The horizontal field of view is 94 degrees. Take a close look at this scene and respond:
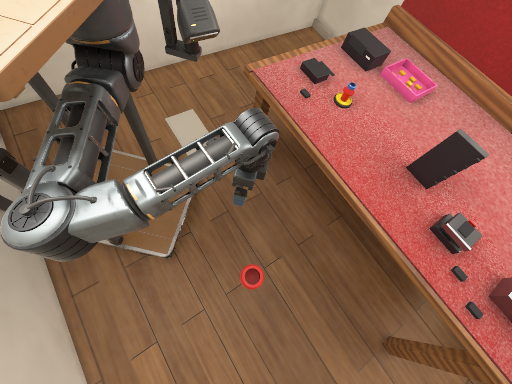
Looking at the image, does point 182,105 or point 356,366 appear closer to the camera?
point 356,366

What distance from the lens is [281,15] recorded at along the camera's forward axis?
236.4 cm

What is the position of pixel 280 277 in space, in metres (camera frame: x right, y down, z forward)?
(0.155, 0.540, 1.504)

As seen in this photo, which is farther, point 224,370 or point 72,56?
point 72,56

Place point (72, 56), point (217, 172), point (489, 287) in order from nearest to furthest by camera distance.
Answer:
point (217, 172)
point (489, 287)
point (72, 56)

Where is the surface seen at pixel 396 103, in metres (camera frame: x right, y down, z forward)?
(0.754, -0.475, 1.276)

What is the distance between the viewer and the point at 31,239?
1.040 feet

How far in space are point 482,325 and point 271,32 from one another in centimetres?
275.3

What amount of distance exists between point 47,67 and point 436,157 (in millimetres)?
2370

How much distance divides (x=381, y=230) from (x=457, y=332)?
422mm

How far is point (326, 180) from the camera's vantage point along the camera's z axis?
1866 mm

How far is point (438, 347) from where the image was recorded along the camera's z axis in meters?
1.125

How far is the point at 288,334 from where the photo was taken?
1.377 metres

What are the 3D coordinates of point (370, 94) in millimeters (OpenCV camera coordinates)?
(613, -522, 1274)

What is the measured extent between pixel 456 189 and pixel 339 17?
223.4 cm

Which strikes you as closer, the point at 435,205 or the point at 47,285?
the point at 435,205

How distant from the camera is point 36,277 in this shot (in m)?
1.199

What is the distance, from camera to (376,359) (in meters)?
1.395

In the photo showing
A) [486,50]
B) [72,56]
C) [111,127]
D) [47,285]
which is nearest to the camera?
[111,127]

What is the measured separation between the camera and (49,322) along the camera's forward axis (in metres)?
1.122

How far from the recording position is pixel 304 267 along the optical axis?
1554 mm

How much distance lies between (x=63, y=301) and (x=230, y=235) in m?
0.960

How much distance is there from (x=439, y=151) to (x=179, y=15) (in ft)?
3.346
